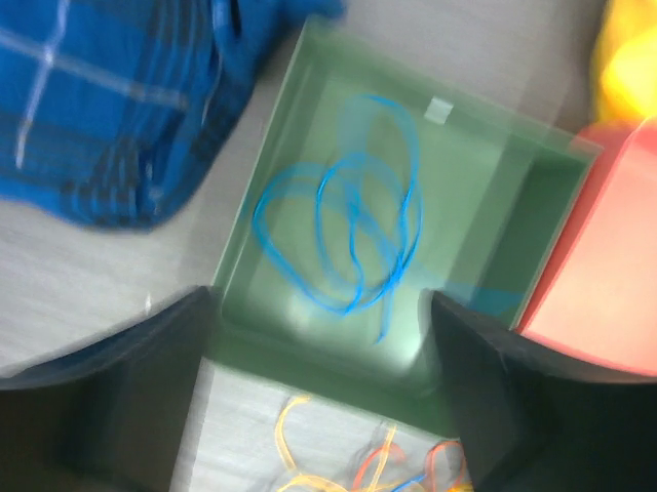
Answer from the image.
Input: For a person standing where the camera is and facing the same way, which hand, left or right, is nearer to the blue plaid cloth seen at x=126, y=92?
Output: left
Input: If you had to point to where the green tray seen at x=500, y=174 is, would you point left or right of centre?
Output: right
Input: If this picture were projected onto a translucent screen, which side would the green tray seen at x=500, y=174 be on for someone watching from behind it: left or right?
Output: left
